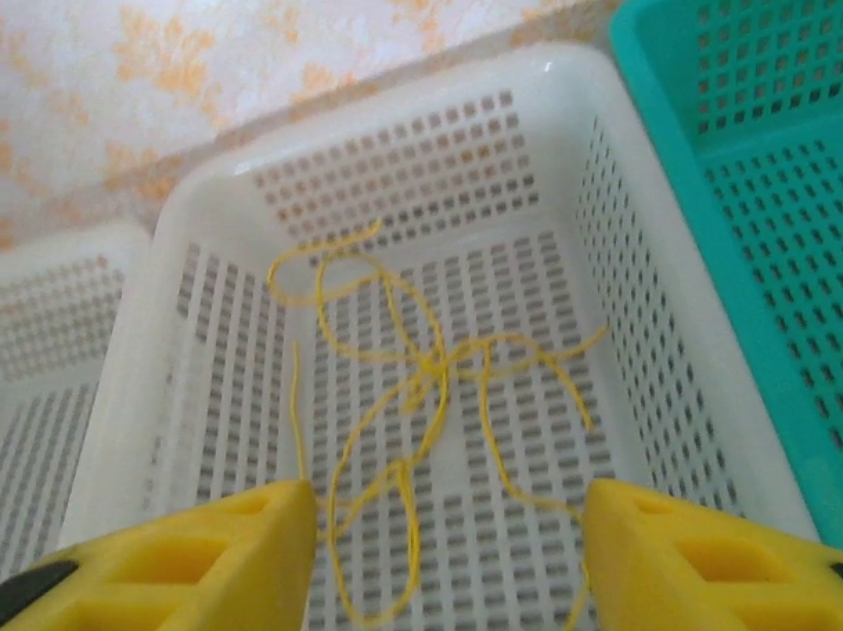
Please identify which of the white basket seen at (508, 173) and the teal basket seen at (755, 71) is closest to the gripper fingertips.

The white basket.

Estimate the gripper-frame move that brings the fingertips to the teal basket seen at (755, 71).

Right by 17.5 cm / up by 5.7 cm / forward by 26.5 cm.

